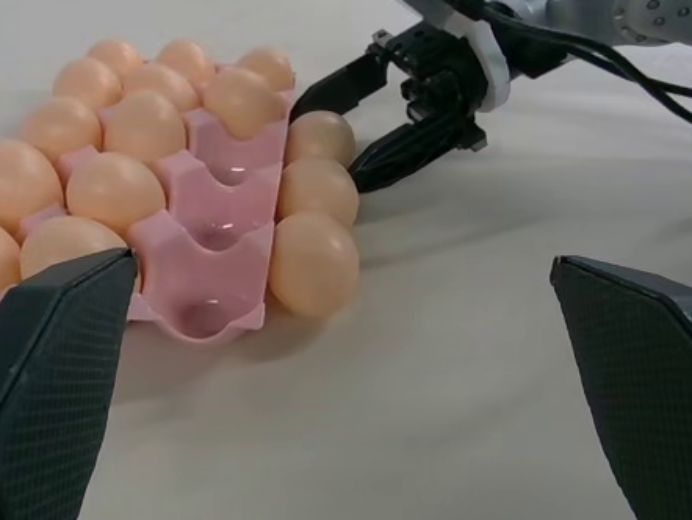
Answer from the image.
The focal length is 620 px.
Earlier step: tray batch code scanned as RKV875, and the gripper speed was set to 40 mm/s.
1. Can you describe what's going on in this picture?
A pink tray holds many light brown eggs, with a few of its cups empty and three more eggs lined up beside it. Another robot arm with a black gripper reaches in from the top right, its fingers around the farthest of those three eggs. Two dark gripper jaws frame the view at the left and right edges.
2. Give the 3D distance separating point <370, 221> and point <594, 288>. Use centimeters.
22.6 cm
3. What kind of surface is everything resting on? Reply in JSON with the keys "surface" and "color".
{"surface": "smooth, plain flat surface", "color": "white or light grey"}
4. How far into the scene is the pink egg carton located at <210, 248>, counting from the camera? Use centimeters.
26.1 cm
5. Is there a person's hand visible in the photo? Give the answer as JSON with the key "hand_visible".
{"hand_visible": "no"}
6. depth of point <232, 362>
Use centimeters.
23.8 cm
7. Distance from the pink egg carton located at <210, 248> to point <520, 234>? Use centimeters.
15.7 cm
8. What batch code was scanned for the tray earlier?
RKV875
